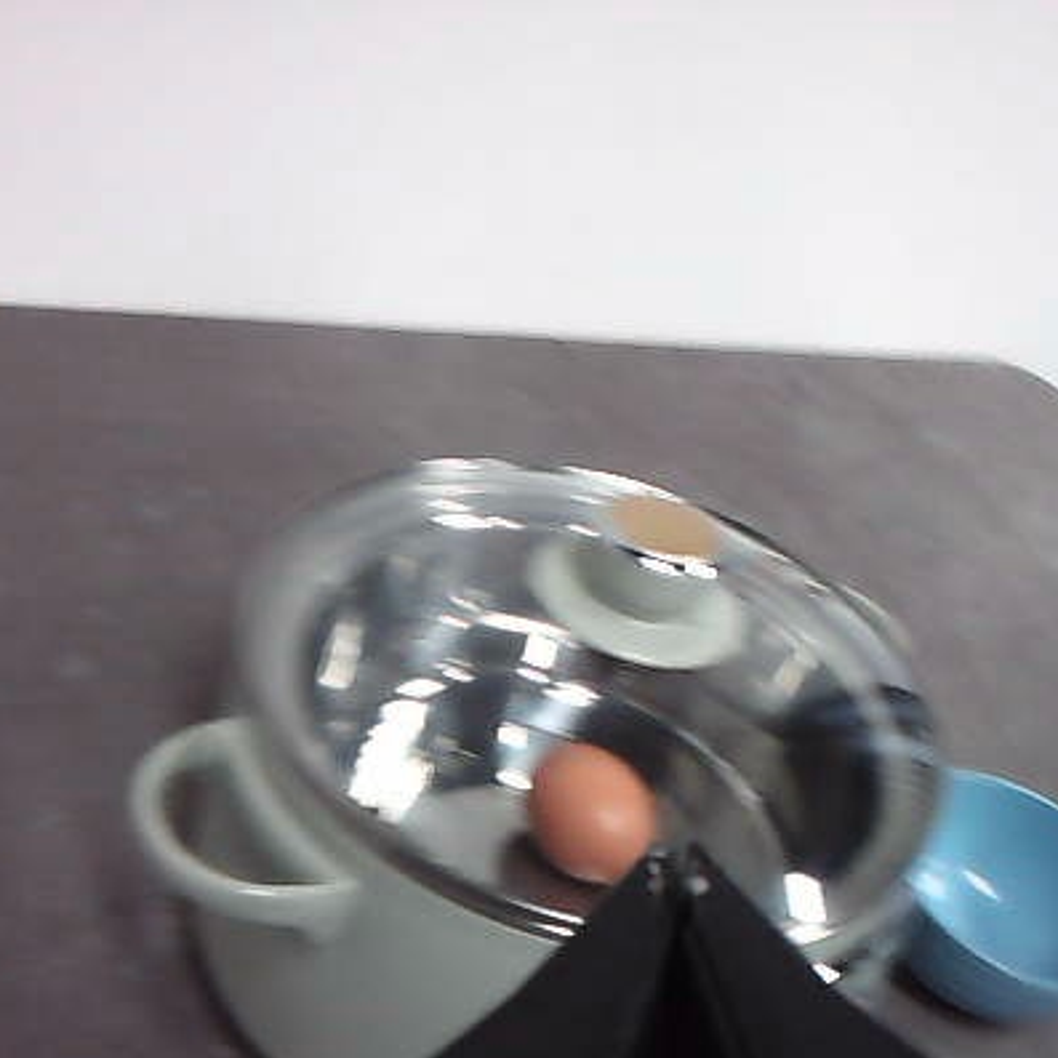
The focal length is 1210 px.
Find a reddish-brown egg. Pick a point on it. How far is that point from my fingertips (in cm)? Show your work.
Where the fingertips would meet: at (674, 885), depth ≈ 13.3 cm
Reddish-brown egg: at (595, 808), depth ≈ 44.3 cm
Forward = object depth - fingertip depth = 44.3 - 13.3 = 31.0 cm
Right of the fingertips ≈ -2.9 cm
Down from the fingertips ≈ 3.4 cm
Straight-line distance = √(forward² + right² + down²) = √(31.0² + (-2.9)² + 3.4²) = 31.3 cm
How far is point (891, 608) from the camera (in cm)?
75.6
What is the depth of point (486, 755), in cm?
48.6
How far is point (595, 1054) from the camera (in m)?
0.09
